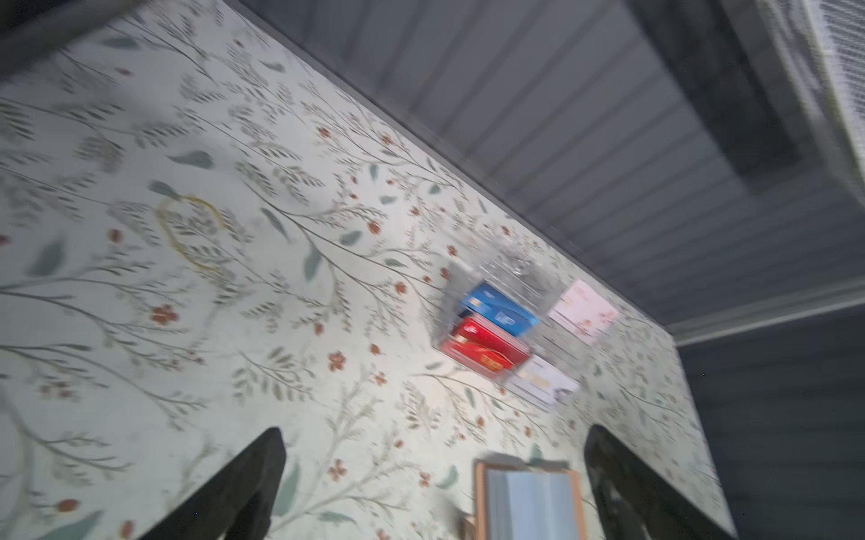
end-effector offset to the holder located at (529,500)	Right: 10.0 cm; down: 24.6 cm; forward: 11.6 cm
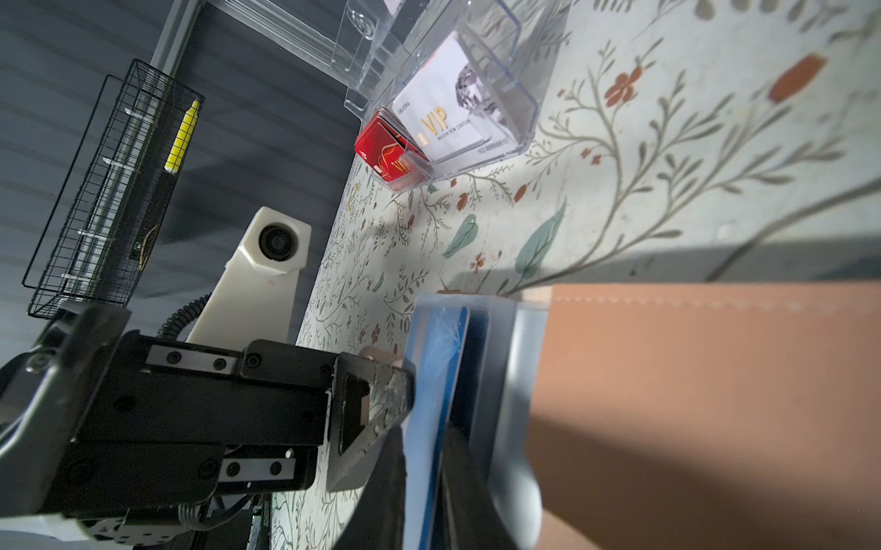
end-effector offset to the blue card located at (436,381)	Right: 0.6 cm; up: 0.3 cm; forward: 2.1 cm
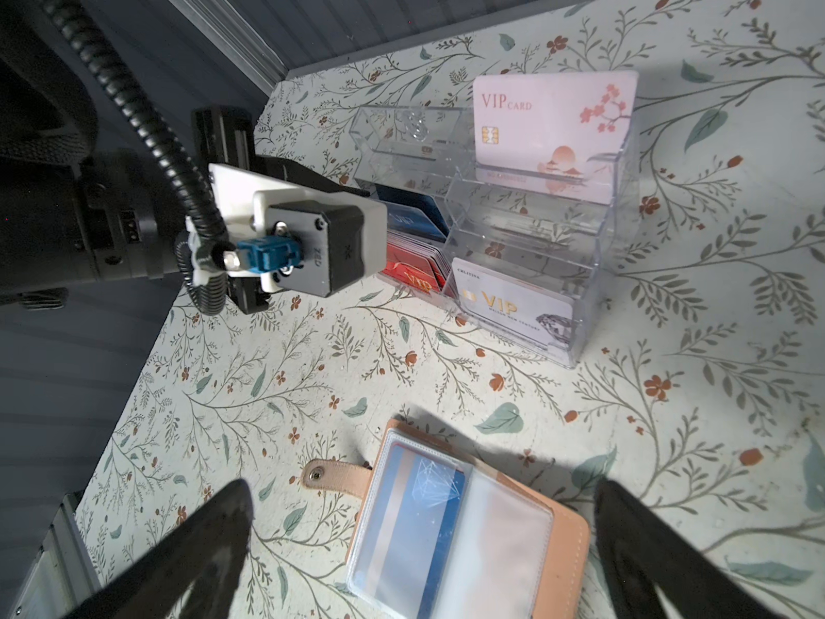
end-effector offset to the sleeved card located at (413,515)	Left: 0.5 cm; down: 13.3 cm; forward: 8.4 cm
